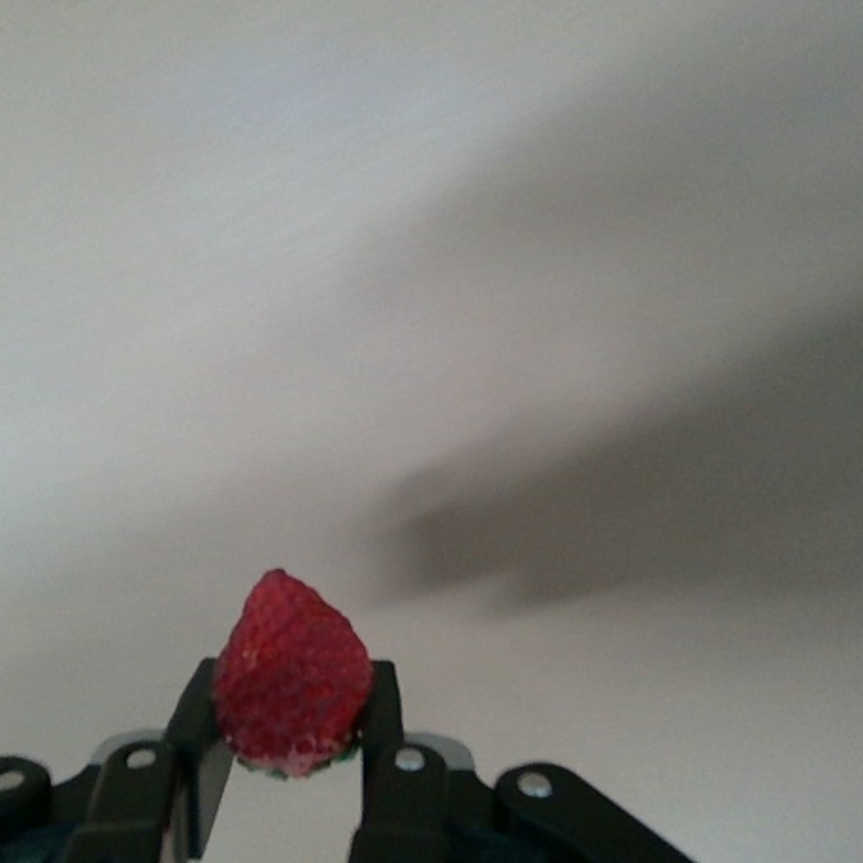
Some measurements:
Query: I'm about to grab the strawberry at [294, 669]. How wide is it, in millimetres?
Result: 27
Query: the depth at the strawberry at [294, 669], in millimetres?
Result: 130
